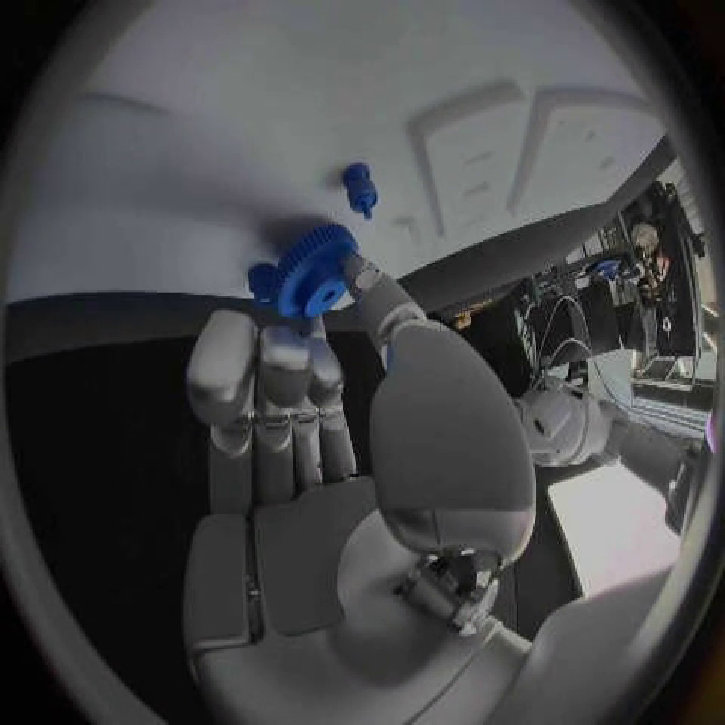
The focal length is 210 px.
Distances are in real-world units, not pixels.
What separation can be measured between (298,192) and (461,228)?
0.139 m

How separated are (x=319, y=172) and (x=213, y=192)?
0.048 meters

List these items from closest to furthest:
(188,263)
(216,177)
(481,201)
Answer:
1. (216,177)
2. (188,263)
3. (481,201)

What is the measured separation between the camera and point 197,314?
0.161 metres

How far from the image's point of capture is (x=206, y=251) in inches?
3.59

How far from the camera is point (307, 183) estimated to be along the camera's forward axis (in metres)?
0.080

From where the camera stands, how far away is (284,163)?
6.6 centimetres

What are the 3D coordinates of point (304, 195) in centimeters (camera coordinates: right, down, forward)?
(-2.6, -6.6, 8.6)

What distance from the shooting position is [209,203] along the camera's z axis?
0.216 feet

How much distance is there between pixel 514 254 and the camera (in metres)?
0.255

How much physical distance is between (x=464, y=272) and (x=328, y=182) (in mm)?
301

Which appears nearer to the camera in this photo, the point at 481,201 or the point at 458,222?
the point at 481,201

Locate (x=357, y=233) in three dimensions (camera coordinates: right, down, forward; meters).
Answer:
(0.001, -0.072, 0.132)

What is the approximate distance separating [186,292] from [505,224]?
28.1 centimetres

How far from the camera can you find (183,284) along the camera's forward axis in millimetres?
106

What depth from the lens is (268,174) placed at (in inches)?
2.67

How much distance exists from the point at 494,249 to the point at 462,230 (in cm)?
12.5

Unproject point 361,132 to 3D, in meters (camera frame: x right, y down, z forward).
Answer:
(0.002, -0.074, 0.062)

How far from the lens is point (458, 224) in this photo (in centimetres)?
14.0

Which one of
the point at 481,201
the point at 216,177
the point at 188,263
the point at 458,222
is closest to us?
the point at 216,177

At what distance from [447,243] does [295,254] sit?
153 millimetres

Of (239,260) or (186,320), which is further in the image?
(186,320)
